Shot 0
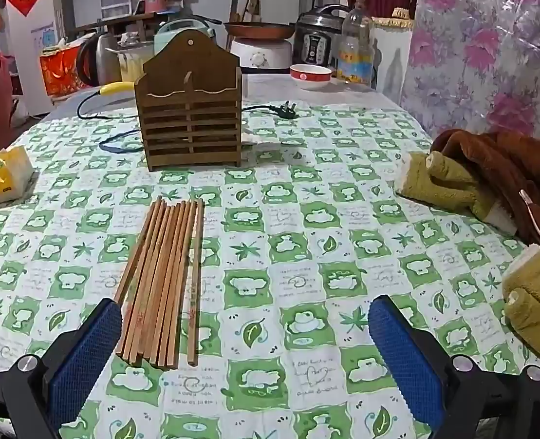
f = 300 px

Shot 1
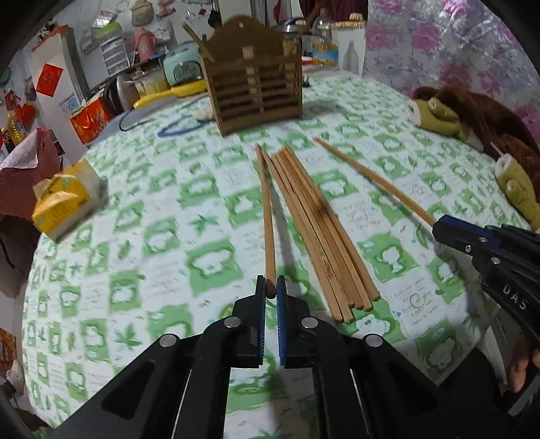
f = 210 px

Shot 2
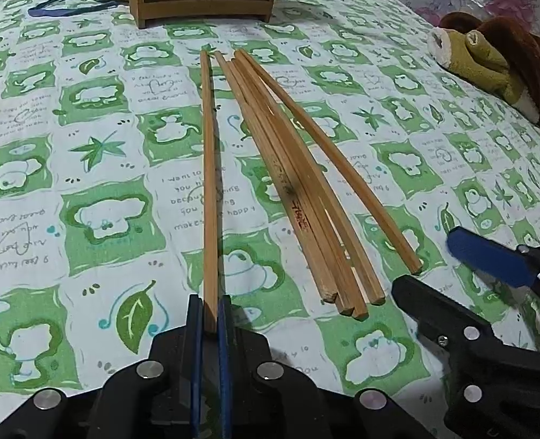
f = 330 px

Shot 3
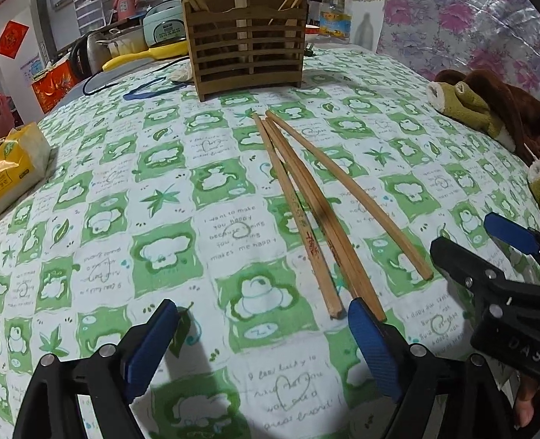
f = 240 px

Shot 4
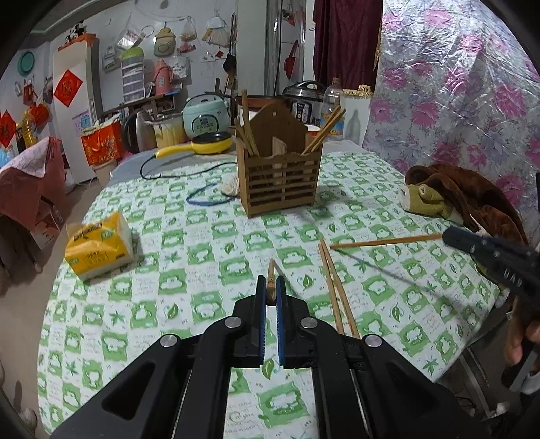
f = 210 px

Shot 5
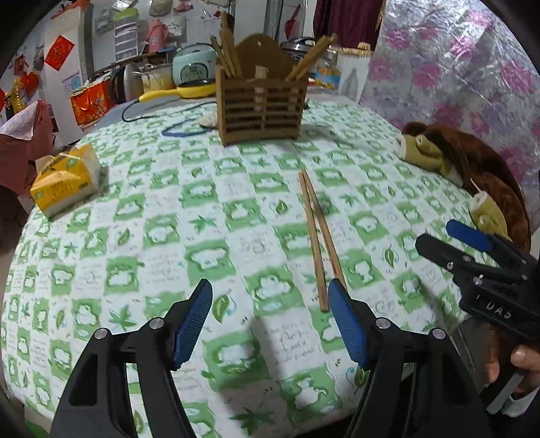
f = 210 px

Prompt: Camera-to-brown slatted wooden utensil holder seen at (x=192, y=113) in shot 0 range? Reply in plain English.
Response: 376 mm or so.

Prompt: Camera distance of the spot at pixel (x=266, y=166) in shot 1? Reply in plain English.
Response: It's 236 mm away.

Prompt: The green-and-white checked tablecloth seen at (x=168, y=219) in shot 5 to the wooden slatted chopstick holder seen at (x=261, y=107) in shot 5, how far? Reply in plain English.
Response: Best guess: 227 mm.

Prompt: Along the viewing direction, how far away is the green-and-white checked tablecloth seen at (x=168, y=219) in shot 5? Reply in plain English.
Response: The green-and-white checked tablecloth seen at (x=168, y=219) in shot 5 sits about 214 mm away.

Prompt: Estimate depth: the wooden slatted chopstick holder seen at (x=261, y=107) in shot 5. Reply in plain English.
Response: Around 295 mm.

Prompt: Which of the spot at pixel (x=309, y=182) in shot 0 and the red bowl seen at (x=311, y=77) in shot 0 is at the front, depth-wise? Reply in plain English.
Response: The spot at pixel (x=309, y=182) in shot 0 sits closer.

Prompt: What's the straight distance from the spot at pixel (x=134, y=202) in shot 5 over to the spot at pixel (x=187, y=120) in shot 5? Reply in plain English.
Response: I'd say 261 mm.

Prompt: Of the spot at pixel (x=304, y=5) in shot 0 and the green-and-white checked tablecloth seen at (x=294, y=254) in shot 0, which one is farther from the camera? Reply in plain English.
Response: The spot at pixel (x=304, y=5) in shot 0 is deeper.

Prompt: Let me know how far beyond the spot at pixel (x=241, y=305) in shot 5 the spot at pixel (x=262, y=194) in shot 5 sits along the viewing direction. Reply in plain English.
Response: About 90 mm further away.

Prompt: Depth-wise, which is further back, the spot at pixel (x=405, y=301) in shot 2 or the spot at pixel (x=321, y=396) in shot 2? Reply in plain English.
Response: That's the spot at pixel (x=405, y=301) in shot 2.

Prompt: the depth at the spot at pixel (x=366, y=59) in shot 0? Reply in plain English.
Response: It's roughly 763 mm from the lens.

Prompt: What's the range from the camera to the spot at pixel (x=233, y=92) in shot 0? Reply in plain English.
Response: Looks like 368 mm.

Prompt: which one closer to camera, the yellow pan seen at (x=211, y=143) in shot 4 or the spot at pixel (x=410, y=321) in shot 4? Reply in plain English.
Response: The spot at pixel (x=410, y=321) in shot 4 is the nearer one.

